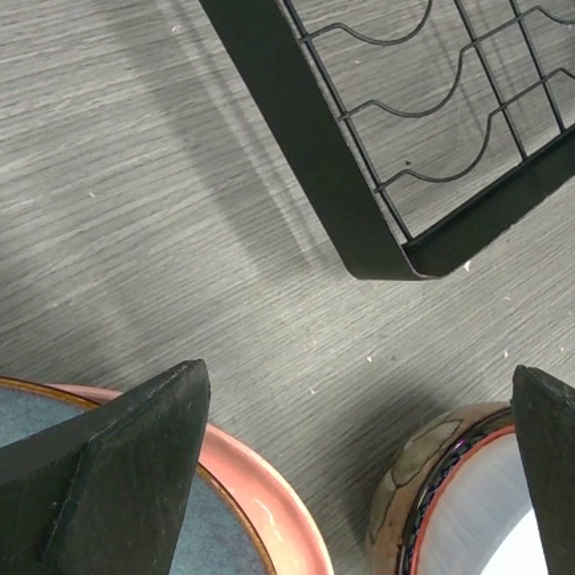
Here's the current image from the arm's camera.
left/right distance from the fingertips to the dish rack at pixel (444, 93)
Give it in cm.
4.3 centimetres to the right.

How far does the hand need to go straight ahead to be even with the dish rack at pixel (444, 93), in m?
Approximately 0.191 metres.

